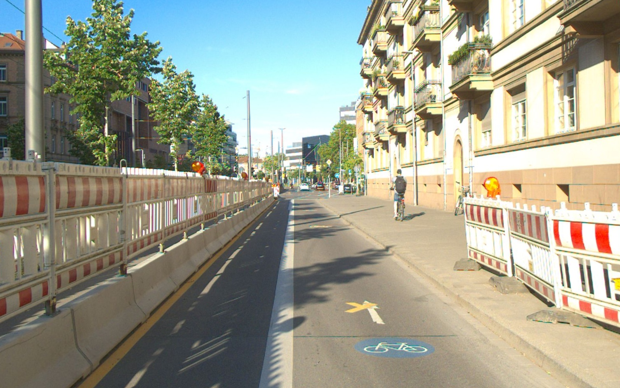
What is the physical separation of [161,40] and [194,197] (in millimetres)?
6872

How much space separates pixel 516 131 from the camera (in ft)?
69.1

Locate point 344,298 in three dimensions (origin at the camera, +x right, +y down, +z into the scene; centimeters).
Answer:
(44, 128, 858)

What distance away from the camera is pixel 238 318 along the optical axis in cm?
730

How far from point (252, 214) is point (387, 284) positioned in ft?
56.8

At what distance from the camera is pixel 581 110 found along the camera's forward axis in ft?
50.8

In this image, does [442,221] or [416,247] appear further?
[442,221]

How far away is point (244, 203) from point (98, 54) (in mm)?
8929

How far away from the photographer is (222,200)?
16913 mm

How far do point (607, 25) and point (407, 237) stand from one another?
6.30 metres

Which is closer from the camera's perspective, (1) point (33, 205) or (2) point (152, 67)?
(1) point (33, 205)

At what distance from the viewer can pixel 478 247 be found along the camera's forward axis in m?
10.7

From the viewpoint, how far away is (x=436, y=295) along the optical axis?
344 inches

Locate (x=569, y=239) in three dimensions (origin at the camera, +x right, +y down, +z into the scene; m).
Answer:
(2.62, 0.44, 6.72)

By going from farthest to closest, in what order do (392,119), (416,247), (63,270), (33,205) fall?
(392,119)
(416,247)
(63,270)
(33,205)

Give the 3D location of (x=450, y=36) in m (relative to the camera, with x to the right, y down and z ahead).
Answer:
(6.09, -6.50, 28.60)

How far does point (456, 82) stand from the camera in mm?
24199

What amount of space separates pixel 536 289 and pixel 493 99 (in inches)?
604

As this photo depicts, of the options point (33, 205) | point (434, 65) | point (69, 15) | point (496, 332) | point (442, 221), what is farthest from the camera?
point (434, 65)

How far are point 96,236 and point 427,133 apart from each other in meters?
29.2

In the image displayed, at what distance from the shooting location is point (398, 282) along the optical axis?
9.85 meters

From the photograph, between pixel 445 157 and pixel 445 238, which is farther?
pixel 445 157

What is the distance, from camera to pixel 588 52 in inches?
592
